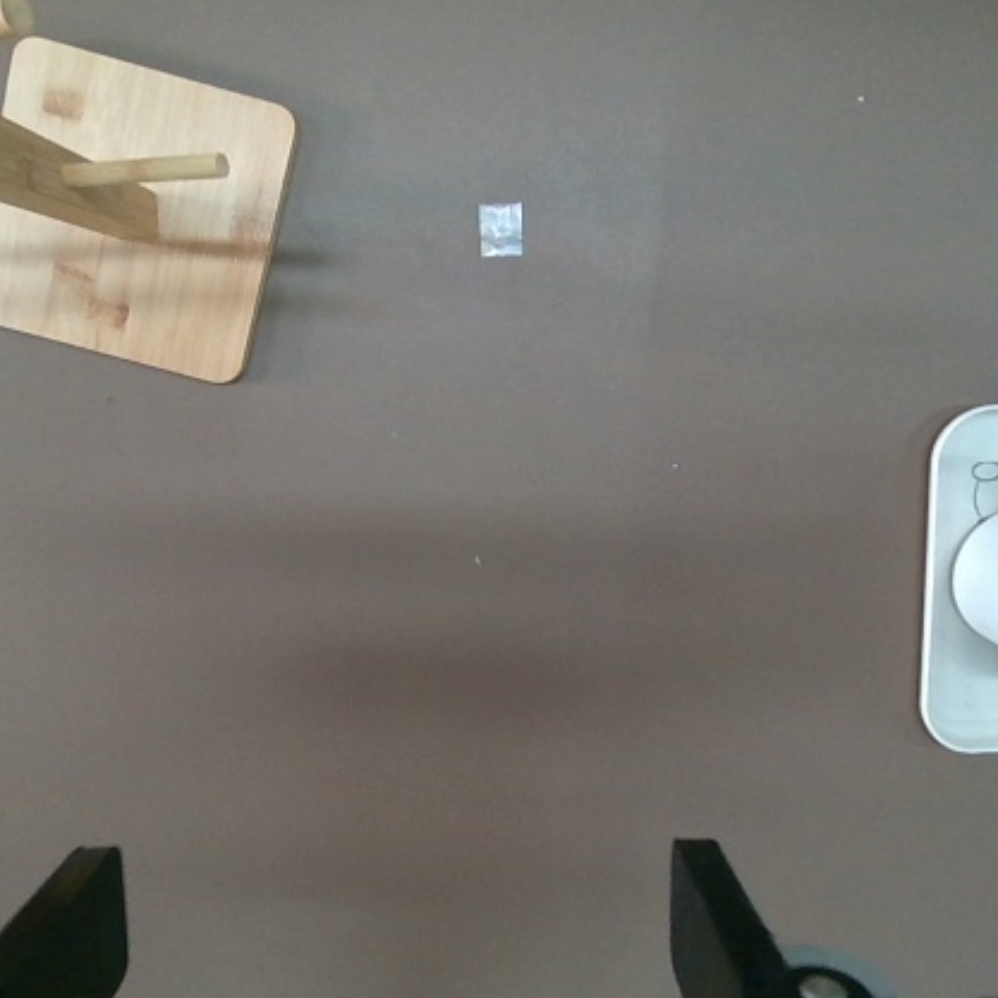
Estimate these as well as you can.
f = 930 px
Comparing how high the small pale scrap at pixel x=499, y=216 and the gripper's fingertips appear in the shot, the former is higher.
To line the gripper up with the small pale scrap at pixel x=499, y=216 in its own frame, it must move 8 inches up.
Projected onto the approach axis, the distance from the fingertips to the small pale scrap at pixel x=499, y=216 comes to 15 inches.
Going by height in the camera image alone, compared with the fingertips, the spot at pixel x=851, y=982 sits lower.
